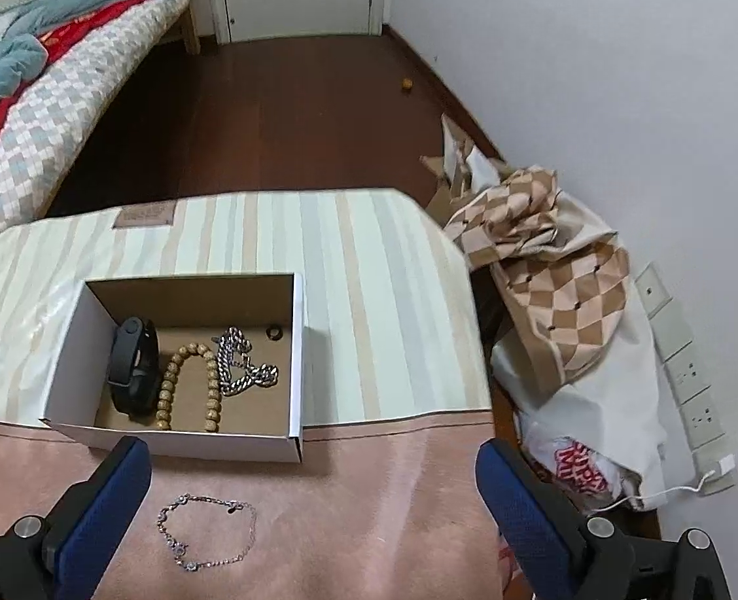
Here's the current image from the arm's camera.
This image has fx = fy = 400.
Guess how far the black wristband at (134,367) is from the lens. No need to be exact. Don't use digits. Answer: twenty-six centimetres
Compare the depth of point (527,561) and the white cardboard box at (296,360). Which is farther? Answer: the white cardboard box at (296,360)
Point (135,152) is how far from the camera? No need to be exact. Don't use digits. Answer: one hundred twenty-one centimetres
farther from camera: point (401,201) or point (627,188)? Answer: point (627,188)
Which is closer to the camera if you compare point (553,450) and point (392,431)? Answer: point (392,431)
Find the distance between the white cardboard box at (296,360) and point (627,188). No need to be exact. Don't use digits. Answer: seventy-nine centimetres
